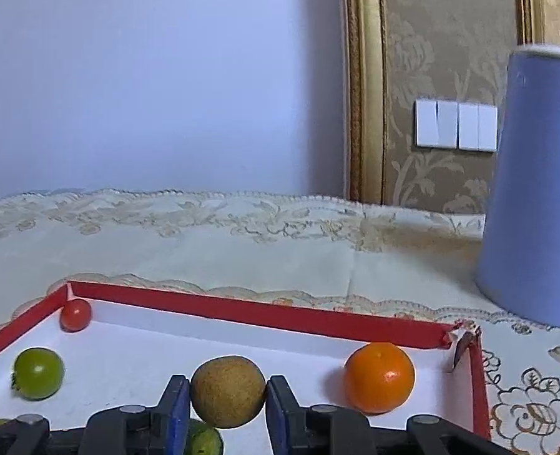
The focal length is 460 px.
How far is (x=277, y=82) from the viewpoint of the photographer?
95.4cm

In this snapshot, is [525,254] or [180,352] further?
[525,254]

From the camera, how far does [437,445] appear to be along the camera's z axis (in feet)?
0.248

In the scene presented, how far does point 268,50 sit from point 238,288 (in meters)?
0.662

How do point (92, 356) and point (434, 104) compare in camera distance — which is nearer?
point (92, 356)

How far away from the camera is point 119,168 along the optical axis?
3.375ft

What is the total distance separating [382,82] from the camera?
0.836 metres

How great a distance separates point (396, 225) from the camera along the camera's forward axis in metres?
0.588

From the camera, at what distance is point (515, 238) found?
36.8 cm

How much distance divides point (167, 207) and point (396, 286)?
384mm

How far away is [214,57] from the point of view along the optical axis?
94.3 cm

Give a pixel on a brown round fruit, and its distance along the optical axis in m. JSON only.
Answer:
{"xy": [228, 391], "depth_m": 0.123}

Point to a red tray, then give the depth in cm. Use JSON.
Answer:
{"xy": [245, 306], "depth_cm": 32.7}

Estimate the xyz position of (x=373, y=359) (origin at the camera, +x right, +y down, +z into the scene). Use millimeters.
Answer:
(56, 76, 260)

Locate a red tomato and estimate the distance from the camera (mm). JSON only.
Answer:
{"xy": [75, 314], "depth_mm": 344}

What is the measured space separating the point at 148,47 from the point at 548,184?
0.861 meters

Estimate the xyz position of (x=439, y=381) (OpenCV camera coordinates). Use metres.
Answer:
(0.107, 0.098, 0.283)

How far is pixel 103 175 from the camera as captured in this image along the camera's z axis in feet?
3.394

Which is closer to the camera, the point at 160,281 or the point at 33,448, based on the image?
the point at 33,448

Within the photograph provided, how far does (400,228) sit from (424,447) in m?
0.516
